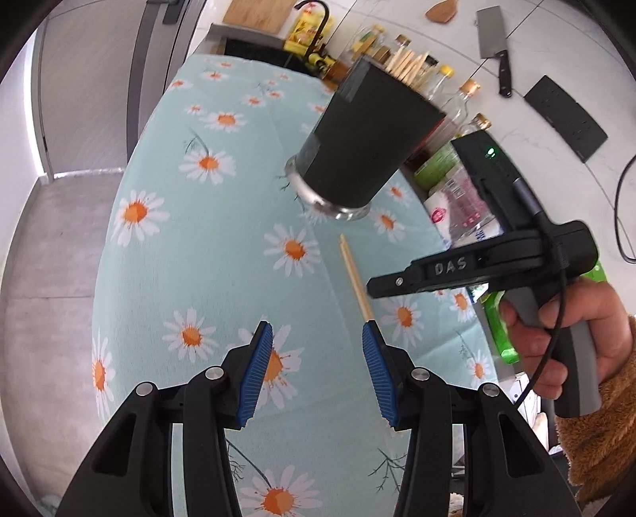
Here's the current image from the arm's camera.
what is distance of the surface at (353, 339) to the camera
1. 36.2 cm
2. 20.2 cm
2
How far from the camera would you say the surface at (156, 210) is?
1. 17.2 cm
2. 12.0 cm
1
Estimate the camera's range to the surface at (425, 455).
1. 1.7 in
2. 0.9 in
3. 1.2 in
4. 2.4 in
1
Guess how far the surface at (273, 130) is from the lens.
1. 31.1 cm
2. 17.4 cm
1
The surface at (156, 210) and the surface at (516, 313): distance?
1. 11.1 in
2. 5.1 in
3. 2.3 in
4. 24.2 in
1
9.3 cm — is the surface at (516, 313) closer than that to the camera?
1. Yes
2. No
2
